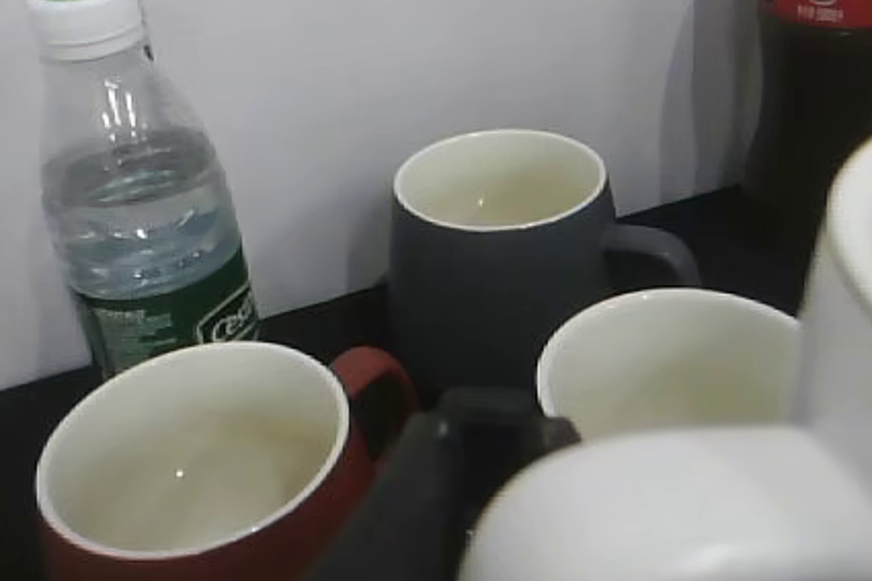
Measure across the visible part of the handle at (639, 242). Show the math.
Actual size ≈ 3.4 cm
Opposite edges: (607, 228), (696, 268)
Size in the image = sqrt((696 - 607)^2 + (268 - 228)^2) = 98 px
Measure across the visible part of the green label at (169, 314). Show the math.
Actual size ≈ 5.4 cm
Opposite edges: (87, 337), (251, 292)
Size in the image = sqrt((251 - 87)^2 + (337 - 292)^2) = 170 px
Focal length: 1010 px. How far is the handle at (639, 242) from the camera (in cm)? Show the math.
Distance = focal length * actual size / size in the image = 1010 * 3.4 / 98 = 35.0 cm
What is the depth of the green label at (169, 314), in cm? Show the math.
Distance = focal length * actual size / size in the image = 1010 * 5.4 / 170 = 32.1 cm
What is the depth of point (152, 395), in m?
0.28
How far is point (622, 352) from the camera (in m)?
0.29
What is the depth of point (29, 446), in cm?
37.2
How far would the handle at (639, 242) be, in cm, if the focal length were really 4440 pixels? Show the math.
Distance = focal length * actual size / size in the image = 4440 * 3.4 / 98 = 154.0 cm
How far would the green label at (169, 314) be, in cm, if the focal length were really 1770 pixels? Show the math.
Distance = focal length * actual size / size in the image = 1770 * 5.4 / 170 = 56.2 cm
